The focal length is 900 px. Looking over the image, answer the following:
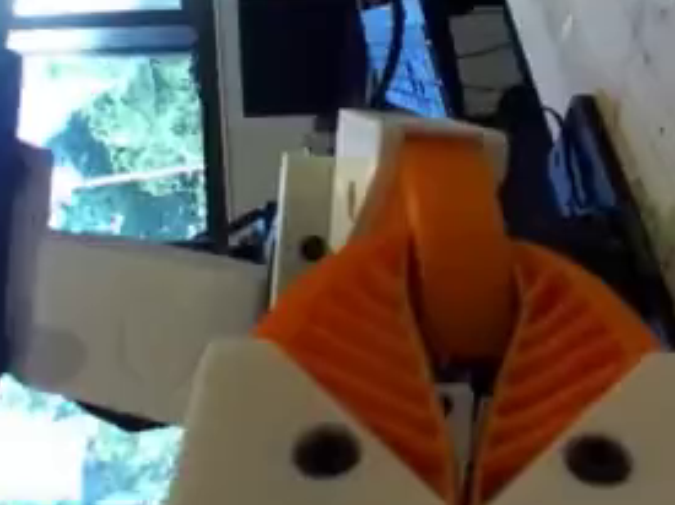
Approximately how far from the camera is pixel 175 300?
31.5cm

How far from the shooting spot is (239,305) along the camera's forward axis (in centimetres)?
31.3

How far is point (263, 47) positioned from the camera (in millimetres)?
1067

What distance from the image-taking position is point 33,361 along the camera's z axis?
1.051 ft

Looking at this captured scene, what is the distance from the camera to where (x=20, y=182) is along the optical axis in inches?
12.76

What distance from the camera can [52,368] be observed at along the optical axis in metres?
0.319

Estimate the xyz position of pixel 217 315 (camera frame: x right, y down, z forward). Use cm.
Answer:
(-4.0, 2.1, 31.4)

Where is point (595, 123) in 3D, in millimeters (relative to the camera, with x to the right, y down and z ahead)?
(125, -63, 424)

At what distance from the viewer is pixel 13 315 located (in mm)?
322

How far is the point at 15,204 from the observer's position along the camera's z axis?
324 millimetres

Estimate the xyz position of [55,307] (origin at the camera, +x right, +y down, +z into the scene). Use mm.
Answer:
(-95, 18, 319)

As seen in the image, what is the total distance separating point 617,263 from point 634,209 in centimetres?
2.6

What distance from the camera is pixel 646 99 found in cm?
38.7
